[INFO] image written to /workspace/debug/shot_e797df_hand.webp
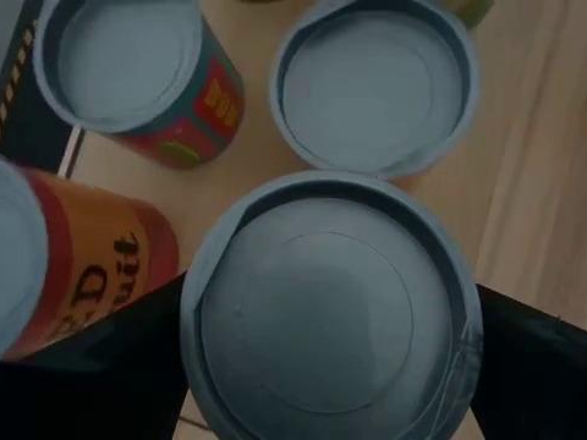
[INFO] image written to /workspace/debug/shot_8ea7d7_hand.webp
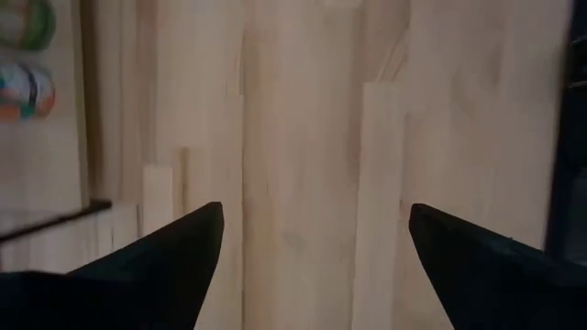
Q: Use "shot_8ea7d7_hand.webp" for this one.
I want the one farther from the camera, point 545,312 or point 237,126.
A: point 237,126
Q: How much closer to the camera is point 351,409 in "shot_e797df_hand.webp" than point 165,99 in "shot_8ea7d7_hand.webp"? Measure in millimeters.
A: 284 millimeters
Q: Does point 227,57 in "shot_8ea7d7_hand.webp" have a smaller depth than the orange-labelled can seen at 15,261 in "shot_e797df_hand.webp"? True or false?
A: false
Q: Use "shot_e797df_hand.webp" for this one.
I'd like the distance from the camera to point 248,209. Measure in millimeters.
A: 86 millimeters
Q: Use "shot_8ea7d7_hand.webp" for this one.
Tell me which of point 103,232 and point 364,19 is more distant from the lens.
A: point 103,232
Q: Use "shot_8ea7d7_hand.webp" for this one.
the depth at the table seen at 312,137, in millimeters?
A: 344 millimeters
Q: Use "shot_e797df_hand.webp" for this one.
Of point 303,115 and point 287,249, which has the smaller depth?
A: point 287,249
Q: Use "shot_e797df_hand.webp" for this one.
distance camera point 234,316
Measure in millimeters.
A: 86 millimeters
